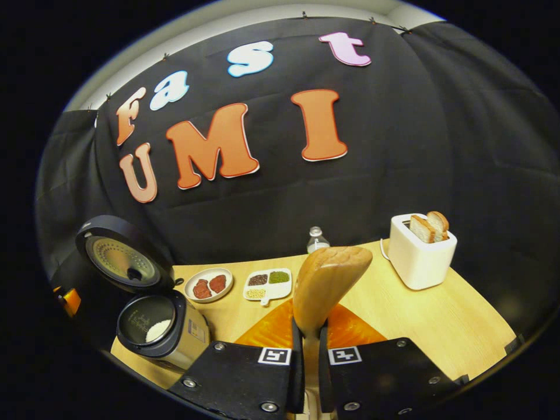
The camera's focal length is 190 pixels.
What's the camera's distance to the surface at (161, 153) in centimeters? Roughly 65.4 cm.
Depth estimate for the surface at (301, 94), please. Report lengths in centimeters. That's 53.5 cm.
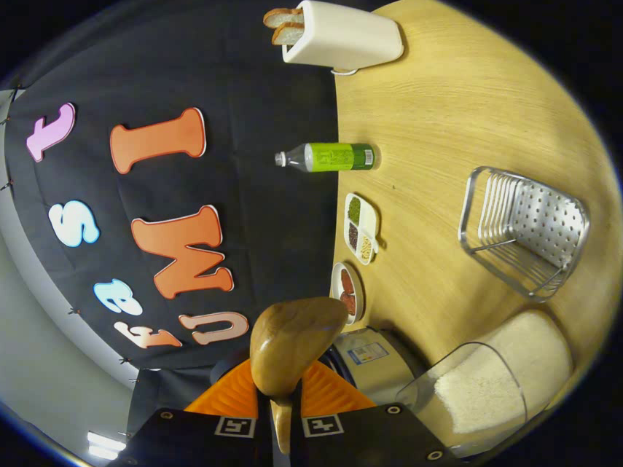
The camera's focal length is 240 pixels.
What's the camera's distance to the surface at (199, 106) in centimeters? Roughly 48.9 cm.
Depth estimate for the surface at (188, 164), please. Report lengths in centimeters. That's 56.3 cm.
